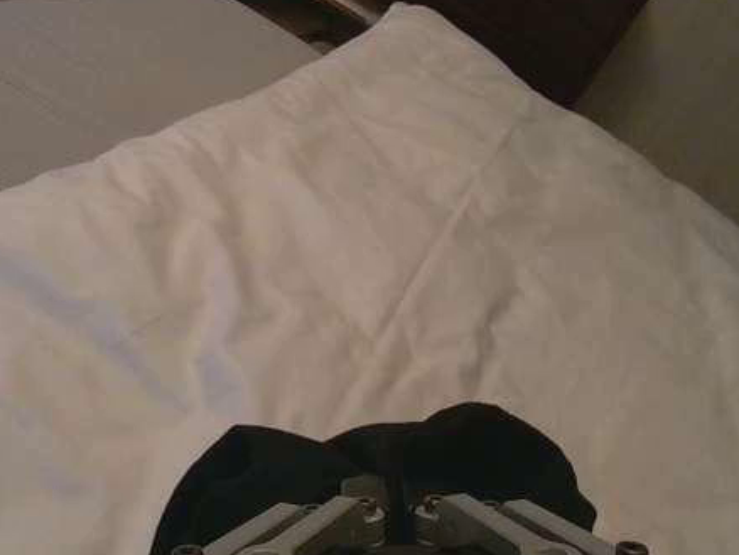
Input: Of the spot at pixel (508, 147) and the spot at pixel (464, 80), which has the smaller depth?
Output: The spot at pixel (508, 147)
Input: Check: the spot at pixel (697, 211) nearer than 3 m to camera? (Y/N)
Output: Y
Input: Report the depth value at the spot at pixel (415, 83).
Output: 1.12 m
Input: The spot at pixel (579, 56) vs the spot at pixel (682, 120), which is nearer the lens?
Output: The spot at pixel (579, 56)
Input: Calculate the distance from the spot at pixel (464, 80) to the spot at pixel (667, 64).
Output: 2.36 m
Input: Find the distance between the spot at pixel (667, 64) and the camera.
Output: 3.20 m
